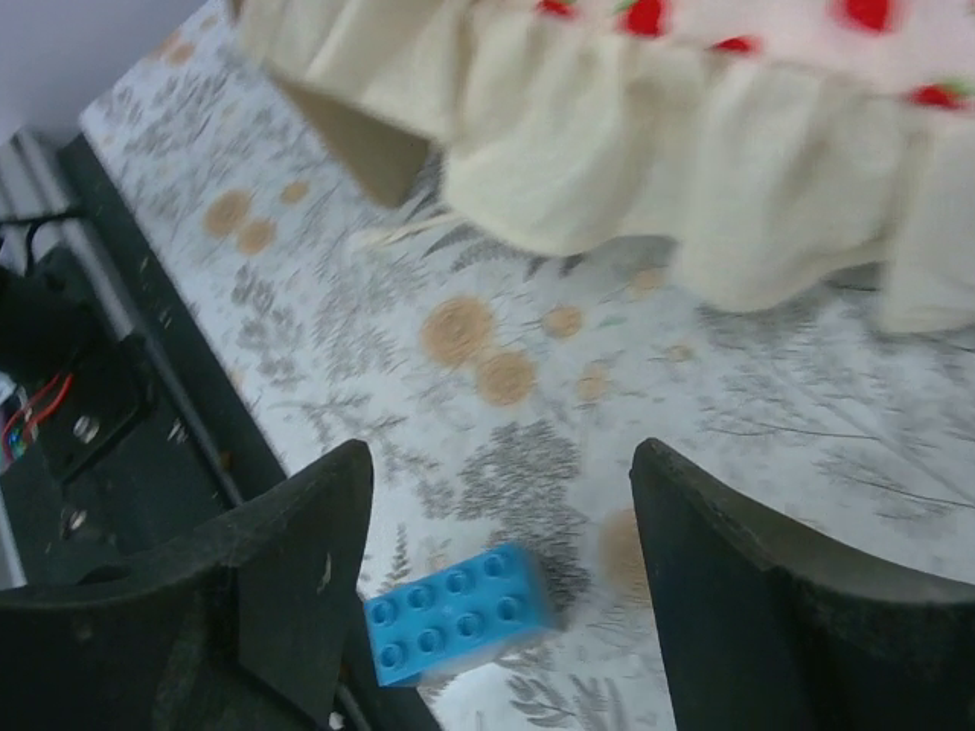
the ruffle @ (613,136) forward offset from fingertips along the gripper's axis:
0.122 metres
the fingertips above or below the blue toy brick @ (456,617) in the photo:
above
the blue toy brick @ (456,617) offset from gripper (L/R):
0.016 metres to the left
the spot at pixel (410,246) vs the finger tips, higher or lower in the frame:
higher
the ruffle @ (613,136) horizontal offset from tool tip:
0.037 metres to the right
